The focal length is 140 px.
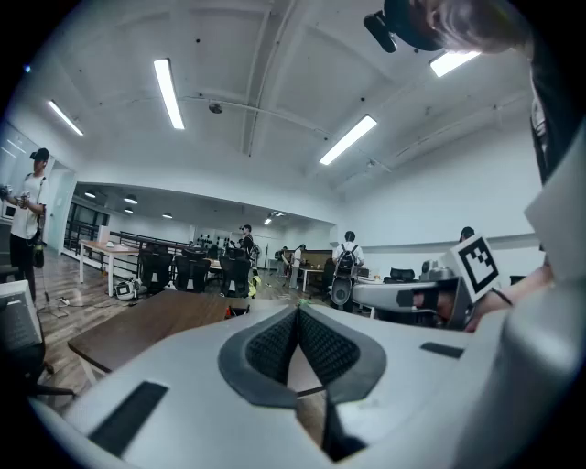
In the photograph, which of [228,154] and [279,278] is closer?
[228,154]

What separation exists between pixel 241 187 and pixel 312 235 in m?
3.18

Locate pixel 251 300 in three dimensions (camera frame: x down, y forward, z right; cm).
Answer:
(49.4, 93.6, -32.1)

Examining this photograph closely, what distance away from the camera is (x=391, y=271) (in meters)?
1.67

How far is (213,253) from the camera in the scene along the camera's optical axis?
12.346 ft

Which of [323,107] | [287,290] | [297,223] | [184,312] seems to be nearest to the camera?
[184,312]

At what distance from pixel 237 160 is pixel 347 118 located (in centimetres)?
256.1

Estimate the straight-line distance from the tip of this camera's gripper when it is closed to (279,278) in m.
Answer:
5.83

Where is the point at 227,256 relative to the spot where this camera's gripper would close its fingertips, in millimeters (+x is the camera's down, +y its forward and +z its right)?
(287, 1818, -1014)

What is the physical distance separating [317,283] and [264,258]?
215.7 centimetres

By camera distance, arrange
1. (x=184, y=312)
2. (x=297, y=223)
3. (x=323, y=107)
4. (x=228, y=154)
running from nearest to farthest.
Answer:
(x=184, y=312) < (x=323, y=107) < (x=228, y=154) < (x=297, y=223)

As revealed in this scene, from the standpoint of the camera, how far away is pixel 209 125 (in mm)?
2217

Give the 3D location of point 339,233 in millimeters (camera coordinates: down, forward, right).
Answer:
(-30, 3745, 1239)

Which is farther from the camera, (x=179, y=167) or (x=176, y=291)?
(x=179, y=167)

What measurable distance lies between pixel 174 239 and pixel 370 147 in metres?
6.44

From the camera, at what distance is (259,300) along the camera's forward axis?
0.96m

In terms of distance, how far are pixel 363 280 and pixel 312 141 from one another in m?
2.97

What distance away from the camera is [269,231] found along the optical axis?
17.111 ft

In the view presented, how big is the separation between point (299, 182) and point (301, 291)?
328.3 centimetres

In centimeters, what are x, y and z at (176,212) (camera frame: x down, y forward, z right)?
(-76.4, 386.1, -408.1)

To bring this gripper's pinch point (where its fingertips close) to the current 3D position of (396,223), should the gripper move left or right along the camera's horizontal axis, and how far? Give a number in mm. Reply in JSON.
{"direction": "right", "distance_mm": 2003}

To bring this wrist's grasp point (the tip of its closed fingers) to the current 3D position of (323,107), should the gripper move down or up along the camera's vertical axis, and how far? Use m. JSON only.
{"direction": "up", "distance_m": 2.155}

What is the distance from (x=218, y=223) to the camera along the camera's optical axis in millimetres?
4487

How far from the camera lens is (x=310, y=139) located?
8.232 feet

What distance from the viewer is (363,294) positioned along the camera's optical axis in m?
0.15

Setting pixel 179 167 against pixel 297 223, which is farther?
pixel 297 223

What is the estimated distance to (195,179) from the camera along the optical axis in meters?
2.62
